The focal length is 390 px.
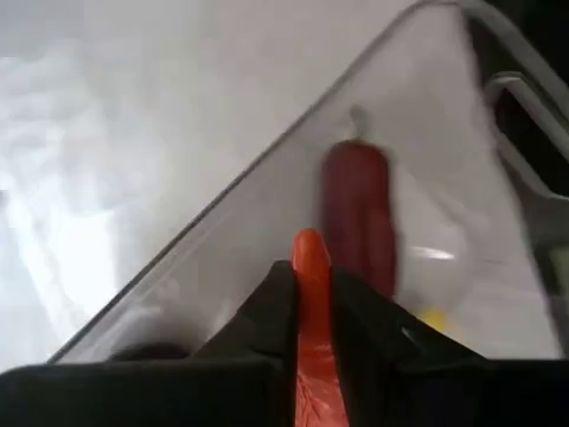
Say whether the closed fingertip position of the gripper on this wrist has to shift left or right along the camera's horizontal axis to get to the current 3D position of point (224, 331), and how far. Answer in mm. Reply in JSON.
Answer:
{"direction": "left", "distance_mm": 19}

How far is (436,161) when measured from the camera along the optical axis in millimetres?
269

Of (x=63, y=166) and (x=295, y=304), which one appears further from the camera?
(x=63, y=166)

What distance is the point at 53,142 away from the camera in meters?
0.210

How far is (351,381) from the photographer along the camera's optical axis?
84 mm

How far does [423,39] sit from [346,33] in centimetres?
5.8

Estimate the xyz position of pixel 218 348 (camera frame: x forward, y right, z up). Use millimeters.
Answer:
(61, -11, -21)

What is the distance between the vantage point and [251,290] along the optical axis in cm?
23.4

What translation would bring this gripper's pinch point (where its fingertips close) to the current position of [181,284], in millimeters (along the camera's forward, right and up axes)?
(115, -69, -21)

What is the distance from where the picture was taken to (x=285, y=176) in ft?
0.794

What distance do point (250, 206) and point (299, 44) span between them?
109 millimetres

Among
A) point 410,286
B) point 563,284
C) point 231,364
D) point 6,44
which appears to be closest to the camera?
point 231,364

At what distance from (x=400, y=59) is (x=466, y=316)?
0.604 feet

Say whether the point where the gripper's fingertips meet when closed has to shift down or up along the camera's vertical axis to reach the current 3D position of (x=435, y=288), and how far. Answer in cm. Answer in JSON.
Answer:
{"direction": "down", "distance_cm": 3.2}

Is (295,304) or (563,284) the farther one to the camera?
(563,284)

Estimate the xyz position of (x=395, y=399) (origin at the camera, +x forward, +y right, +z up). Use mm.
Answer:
(61, 18, -29)

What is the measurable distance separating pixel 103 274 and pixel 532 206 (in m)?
0.300

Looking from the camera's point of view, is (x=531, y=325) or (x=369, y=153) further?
(x=531, y=325)

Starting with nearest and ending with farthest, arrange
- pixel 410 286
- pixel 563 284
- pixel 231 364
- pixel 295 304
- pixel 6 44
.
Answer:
pixel 231 364 → pixel 295 304 → pixel 6 44 → pixel 410 286 → pixel 563 284

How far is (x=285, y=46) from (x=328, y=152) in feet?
0.238

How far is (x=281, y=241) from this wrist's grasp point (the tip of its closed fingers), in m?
0.131

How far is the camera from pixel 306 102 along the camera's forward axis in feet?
0.810

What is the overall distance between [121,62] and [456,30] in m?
0.230

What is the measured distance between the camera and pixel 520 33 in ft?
0.951

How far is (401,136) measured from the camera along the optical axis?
0.862ft

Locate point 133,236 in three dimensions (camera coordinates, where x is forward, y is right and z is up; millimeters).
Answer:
(219, -87, -13)

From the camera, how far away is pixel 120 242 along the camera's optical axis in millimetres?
217
